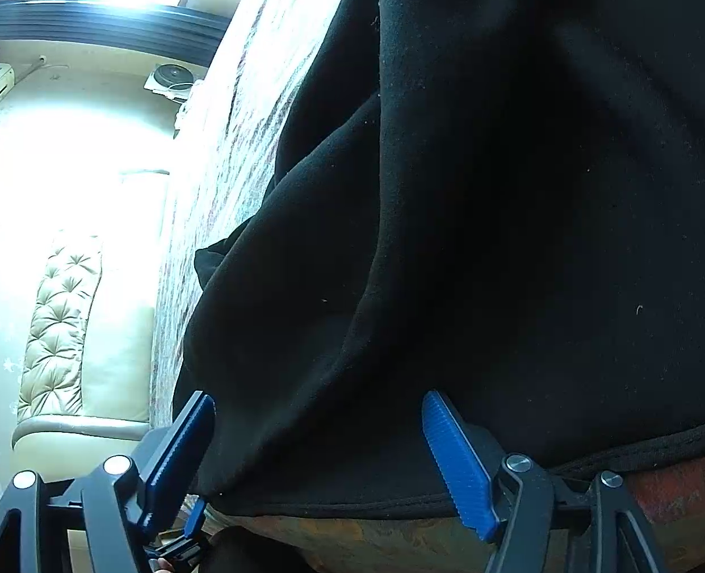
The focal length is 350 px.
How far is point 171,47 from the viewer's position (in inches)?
83.82

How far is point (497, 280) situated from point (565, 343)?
0.033 m

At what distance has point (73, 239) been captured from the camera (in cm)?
127.7

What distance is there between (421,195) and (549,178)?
0.045 meters

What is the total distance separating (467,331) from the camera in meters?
0.120

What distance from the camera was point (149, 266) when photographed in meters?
1.330

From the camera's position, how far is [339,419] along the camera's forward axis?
15.8cm

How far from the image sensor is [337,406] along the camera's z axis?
0.152 meters

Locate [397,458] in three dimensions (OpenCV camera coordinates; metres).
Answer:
(0.019, 0.070, 0.131)

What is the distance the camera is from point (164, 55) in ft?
7.178

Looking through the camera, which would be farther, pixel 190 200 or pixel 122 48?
pixel 122 48

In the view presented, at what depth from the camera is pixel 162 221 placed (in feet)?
4.653

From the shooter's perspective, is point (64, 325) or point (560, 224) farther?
point (64, 325)

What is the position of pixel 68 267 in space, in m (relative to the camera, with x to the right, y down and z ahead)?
(-1.267, -0.101, 1.202)

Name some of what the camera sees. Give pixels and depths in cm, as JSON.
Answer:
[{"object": "tufted cream headboard", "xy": [63, 329], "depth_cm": 105.9}]

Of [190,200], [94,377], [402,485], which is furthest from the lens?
[94,377]

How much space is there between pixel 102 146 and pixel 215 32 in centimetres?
135.5

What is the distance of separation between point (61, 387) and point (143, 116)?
2014mm
